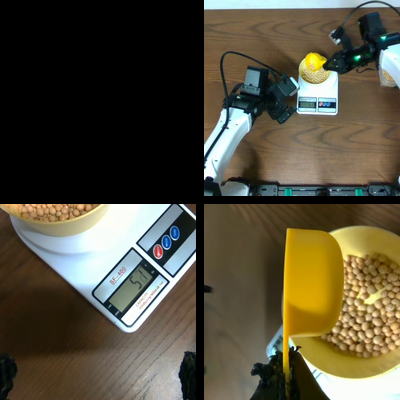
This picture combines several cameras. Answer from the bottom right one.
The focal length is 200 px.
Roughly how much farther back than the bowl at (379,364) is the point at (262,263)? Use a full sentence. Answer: The point at (262,263) sits deeper in the scene than the bowl at (379,364), by 17.3 centimetres.
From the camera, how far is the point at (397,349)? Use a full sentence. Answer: Judging by eye, the point at (397,349) is 16.5 centimetres from the camera.
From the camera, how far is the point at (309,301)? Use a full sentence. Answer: The camera is separated from the point at (309,301) by 9.8 centimetres.
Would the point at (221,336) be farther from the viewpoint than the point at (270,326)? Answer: Yes.
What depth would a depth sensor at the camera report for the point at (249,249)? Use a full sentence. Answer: The point at (249,249) appears at a camera distance of 35.5 centimetres.
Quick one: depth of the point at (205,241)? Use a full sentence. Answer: The distance from the camera to the point at (205,241) comes out to 45.2 centimetres.
